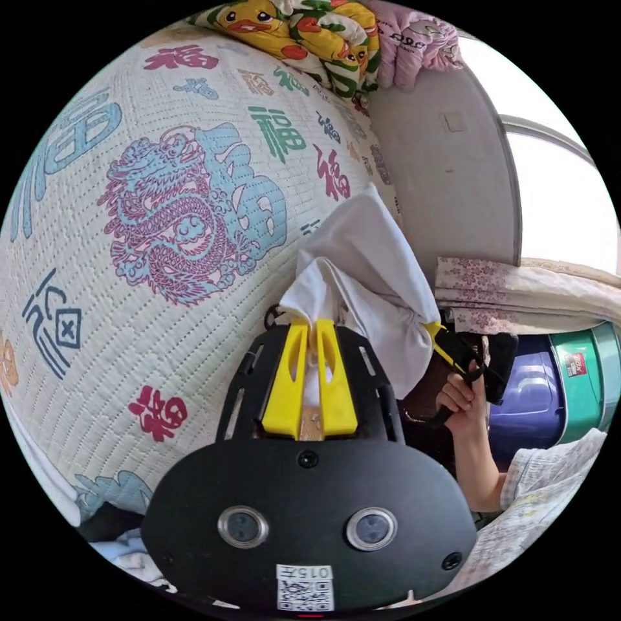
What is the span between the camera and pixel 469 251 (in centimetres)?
63.2

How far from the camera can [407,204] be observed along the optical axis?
68.4cm

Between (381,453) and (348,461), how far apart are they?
0.011 m

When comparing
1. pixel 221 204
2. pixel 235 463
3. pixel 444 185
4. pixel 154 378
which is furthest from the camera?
pixel 444 185

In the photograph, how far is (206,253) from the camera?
157mm

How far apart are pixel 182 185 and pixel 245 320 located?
0.162 metres

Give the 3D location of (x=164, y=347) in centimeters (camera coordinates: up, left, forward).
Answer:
(-2.8, 13.4, 13.1)

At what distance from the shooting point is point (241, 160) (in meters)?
0.167

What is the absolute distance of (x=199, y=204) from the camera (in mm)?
142

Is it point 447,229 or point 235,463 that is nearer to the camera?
point 235,463

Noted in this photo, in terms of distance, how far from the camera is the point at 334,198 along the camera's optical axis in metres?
0.324

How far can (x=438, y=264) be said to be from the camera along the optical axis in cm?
69.0

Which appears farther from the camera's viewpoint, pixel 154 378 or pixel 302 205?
pixel 302 205

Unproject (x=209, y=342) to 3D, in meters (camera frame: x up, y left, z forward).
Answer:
(-0.027, 0.105, 0.166)

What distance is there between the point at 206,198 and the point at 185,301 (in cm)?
10.9

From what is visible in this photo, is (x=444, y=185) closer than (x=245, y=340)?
No

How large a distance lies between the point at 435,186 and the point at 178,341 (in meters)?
0.989

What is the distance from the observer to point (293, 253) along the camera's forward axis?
249 millimetres

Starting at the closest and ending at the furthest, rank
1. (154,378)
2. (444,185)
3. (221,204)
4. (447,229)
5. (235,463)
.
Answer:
1. (235,463)
2. (154,378)
3. (221,204)
4. (444,185)
5. (447,229)

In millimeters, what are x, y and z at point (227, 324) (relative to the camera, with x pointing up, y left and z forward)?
(-9, 91, 181)

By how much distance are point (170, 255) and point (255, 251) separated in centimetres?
9.7

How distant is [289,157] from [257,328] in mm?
272

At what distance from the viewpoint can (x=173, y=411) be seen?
0.132 metres
